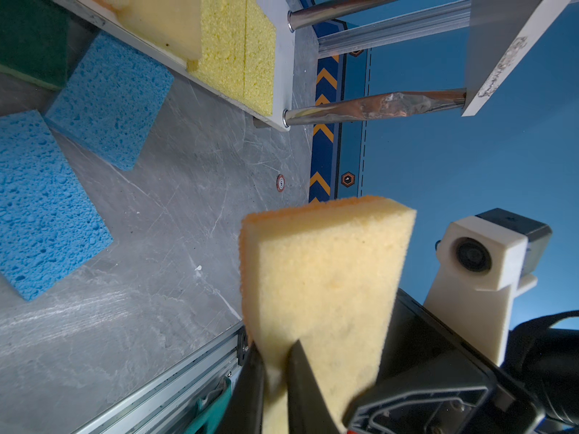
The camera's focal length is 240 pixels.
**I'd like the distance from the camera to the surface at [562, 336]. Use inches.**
7.4 in

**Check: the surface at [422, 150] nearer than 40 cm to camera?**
no

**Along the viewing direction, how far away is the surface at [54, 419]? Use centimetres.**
21.5 cm

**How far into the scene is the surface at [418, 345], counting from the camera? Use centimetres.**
17.2 cm

